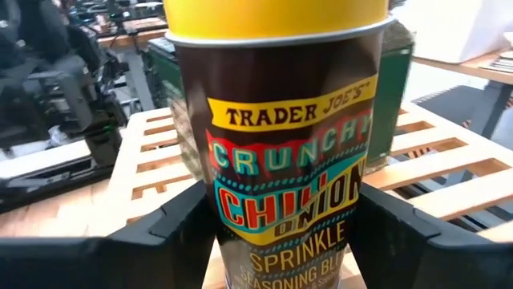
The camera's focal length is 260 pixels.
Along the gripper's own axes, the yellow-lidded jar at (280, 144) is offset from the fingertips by 0.5 cm to the left, 3.4 cm up and 3.8 cm back.
